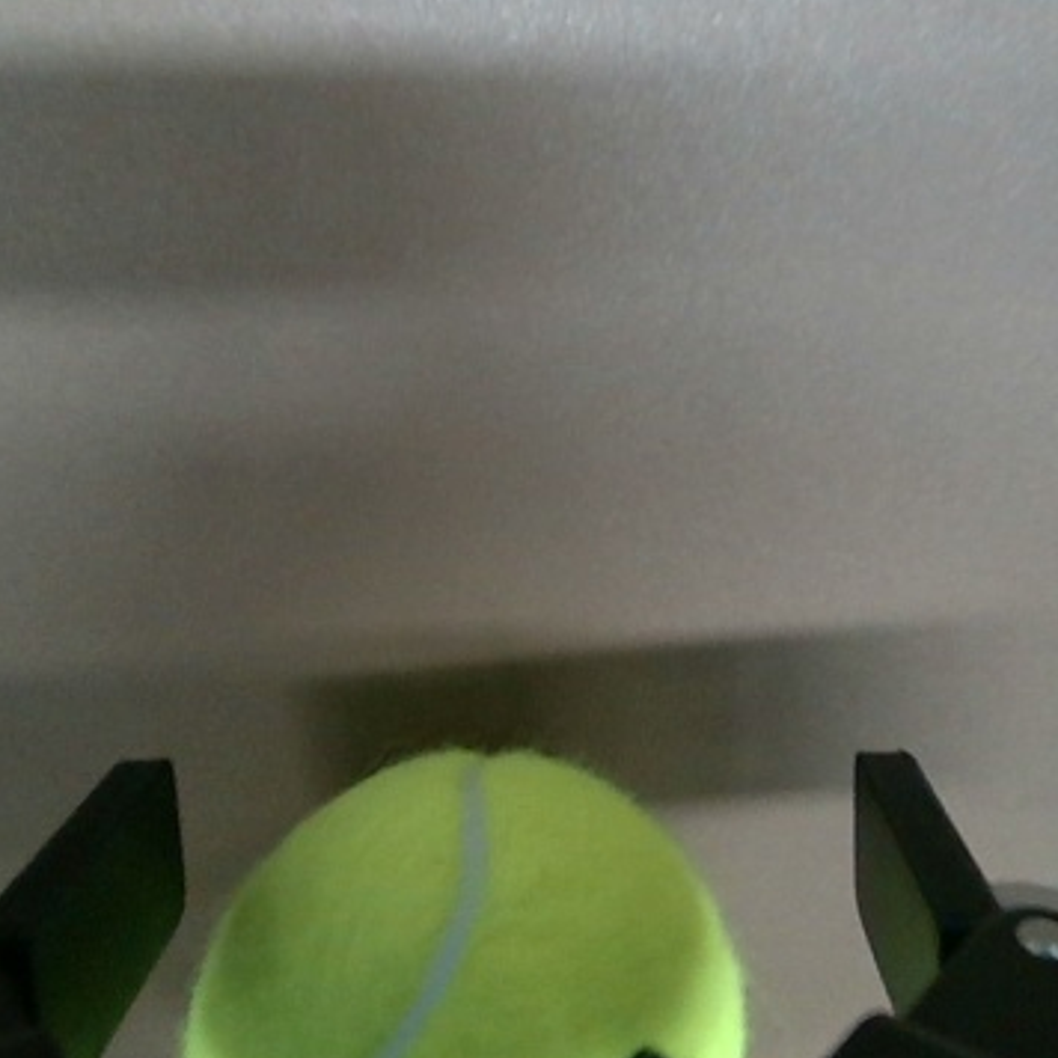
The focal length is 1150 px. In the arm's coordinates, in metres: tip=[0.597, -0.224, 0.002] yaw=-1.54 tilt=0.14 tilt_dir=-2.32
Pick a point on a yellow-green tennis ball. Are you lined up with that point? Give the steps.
Yellow-green tennis ball: pixel (479, 916)
Where the gripper would land: (519, 788)
Error right in the picture ≈ -0.006 m
Error up in the picture ≈ 0.010 m, after correcting for the viewing angle (in raw pixels, the point is below the landing spot)
Picture right, in the arm's axes = (cos(yaw), sin(yaw)) = (cos(-1.54), sin(-1.54)) = (0.031, -1.000)
Picture up, in the arm's axes = (-sin(yaw), cos(yaw)) = (1.000, 0.031)
Move = error right * picture right + error up * picture up = -0.006 * (0.031, -1.000) + 0.010 * (1.000, 0.031) = (0.010, 0.006) m
Target = tip + move = (0.597, -0.224) + (0.010, 0.006) = (0.607, -0.218) m
Length of the move = sqrt(0.010^2 + 0.006^2) = 0.012 m
Lined up (within 0.02 m)? 0.012 < 0.02, so yes
